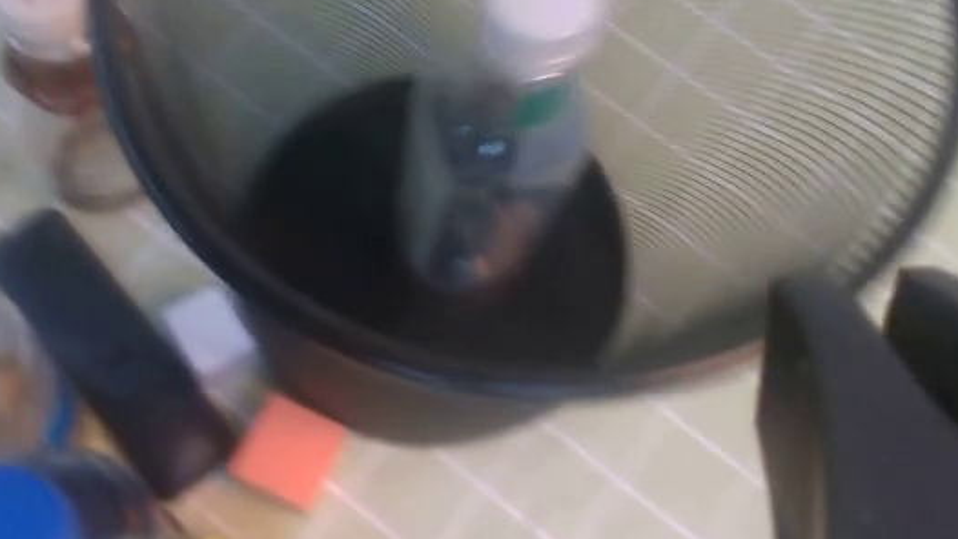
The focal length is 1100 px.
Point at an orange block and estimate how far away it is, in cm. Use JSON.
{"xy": [286, 454], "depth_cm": 46.3}
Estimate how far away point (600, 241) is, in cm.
51.9
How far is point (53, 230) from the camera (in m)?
0.497
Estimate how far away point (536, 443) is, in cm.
51.8
